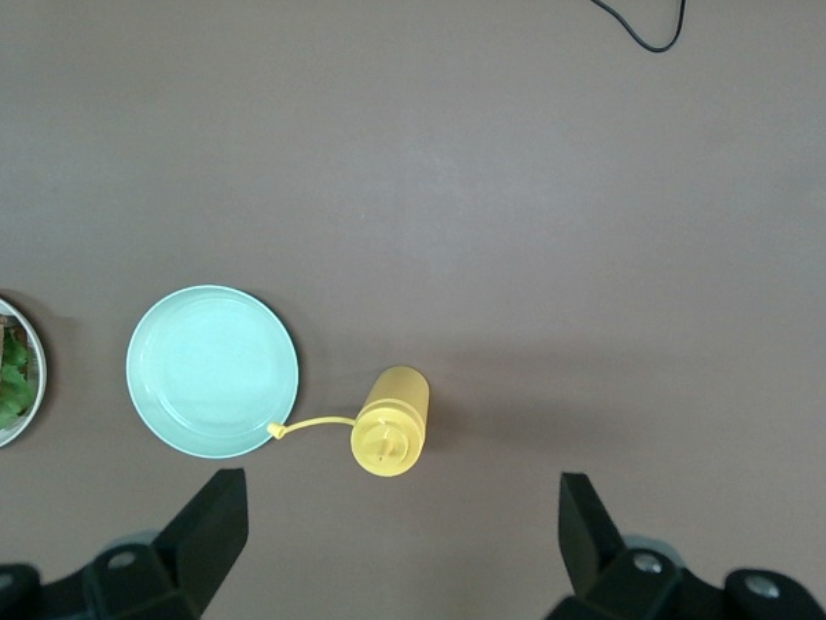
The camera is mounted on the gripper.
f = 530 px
Operator: How far would the fingers have to move in a straight line to touch the yellow bottle?
Robot: Around 29.4 cm to the yellow bottle.
